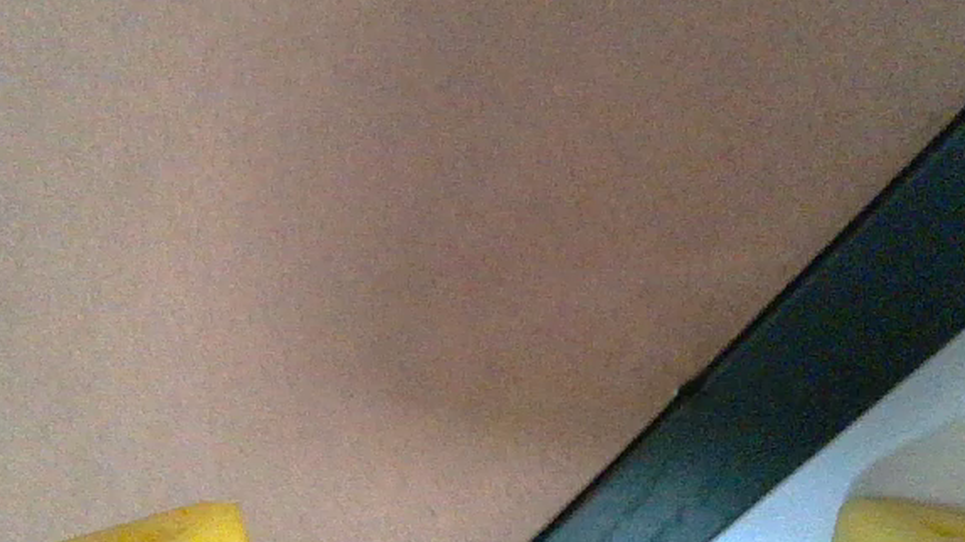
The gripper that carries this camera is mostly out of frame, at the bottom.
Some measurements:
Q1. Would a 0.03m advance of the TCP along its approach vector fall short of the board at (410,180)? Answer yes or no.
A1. Yes.

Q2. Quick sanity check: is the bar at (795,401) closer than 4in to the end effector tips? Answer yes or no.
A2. Yes.

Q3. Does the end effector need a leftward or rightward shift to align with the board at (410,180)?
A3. Left.

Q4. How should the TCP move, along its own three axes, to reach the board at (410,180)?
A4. Left: 0.022m, up: 0.037m, forward: 0.043m.

